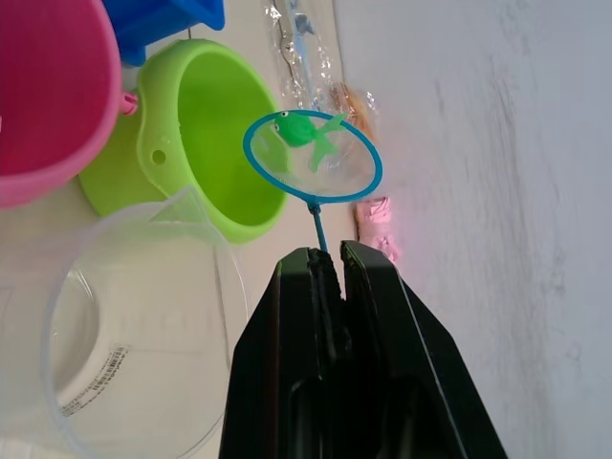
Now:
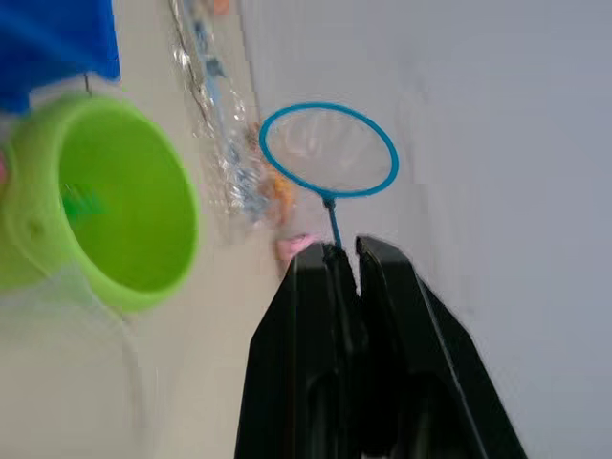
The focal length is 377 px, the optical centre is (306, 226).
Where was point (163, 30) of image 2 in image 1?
out of view
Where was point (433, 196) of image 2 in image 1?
[523, 162]
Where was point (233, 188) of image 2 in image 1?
hidden
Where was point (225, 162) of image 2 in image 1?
hidden
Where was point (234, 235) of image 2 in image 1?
hidden
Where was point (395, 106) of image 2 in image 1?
[488, 64]
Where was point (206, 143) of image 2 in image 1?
[293, 98]
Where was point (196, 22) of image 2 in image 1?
out of view
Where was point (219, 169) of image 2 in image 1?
hidden
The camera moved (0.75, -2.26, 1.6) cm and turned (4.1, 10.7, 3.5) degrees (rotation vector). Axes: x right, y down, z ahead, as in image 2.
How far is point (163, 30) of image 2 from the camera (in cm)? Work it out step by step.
Match in image 1: out of view, so can't triangulate
Depth: about 41.3 cm
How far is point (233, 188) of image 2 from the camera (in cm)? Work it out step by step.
Match in image 1: hidden, so can't triangulate
Depth: about 48.4 cm
